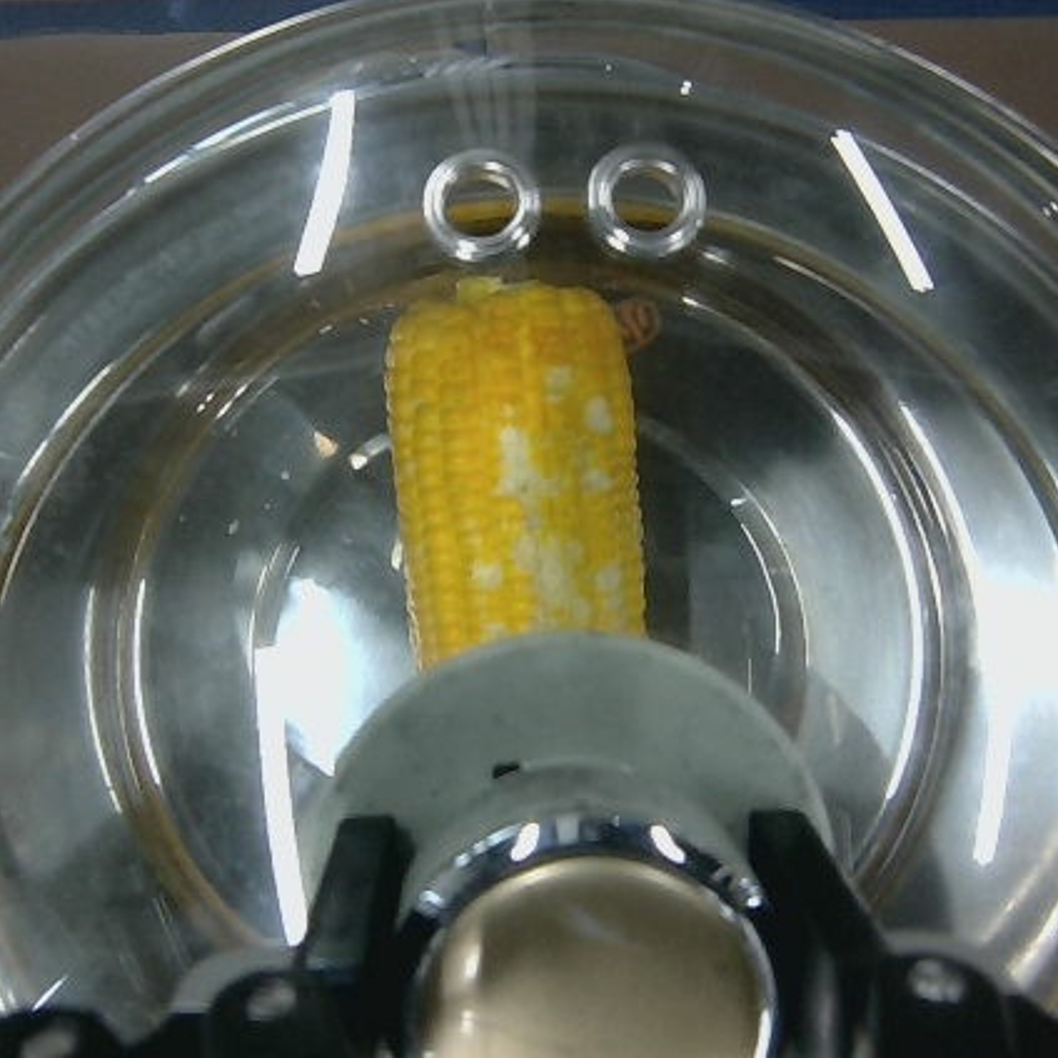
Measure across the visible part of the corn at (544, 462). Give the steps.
True size ≈ 4.9 cm
Opposite edges: (395, 478), (633, 453)
Apparent size = sqrt((633 - 395)^2 + (478 - 453)^2) = 239 px
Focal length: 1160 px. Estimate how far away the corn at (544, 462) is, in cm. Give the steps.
Distance = focal length * true size / apparent size = 1160 * 4.9 / 239 = 23.8 cm
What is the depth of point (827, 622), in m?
0.281
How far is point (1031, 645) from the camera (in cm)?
23.8
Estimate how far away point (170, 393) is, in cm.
23.0
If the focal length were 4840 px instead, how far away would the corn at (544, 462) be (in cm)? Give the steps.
Distance = focal length * true size / apparent size = 4840 * 4.9 / 239 = 99.2 cm
